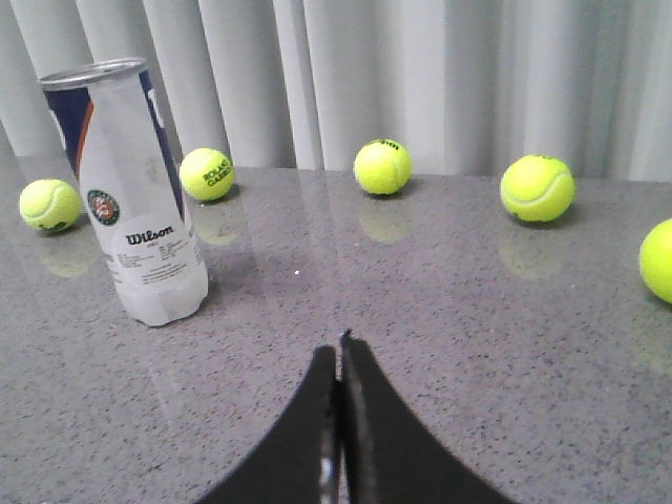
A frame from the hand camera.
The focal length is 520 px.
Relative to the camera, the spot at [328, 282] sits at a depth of 19 inches.
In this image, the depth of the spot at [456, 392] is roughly 13 inches.
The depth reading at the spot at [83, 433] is 14 inches.
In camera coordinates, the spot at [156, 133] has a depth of 15 inches.
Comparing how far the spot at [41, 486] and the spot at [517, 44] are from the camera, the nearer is the spot at [41, 486].
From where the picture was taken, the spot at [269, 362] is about 15 inches away.
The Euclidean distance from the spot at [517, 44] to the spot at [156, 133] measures 17 inches.
